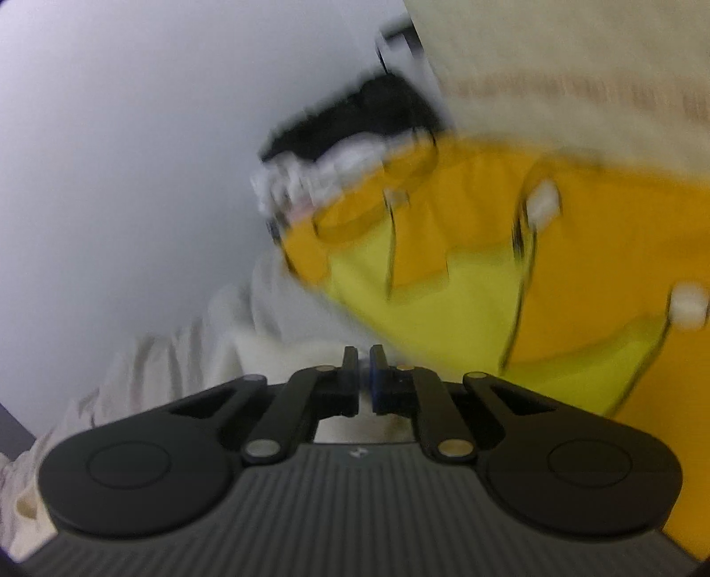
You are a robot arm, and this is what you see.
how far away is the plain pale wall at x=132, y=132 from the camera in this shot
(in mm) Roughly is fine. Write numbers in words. Six hundred eighty millimetres
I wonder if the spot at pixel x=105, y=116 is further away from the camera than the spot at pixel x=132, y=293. No
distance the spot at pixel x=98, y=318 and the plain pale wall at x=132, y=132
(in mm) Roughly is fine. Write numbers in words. Five hundred seventy-nine millimetres
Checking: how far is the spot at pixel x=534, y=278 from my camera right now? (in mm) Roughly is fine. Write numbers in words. Two hundred twenty-one millimetres
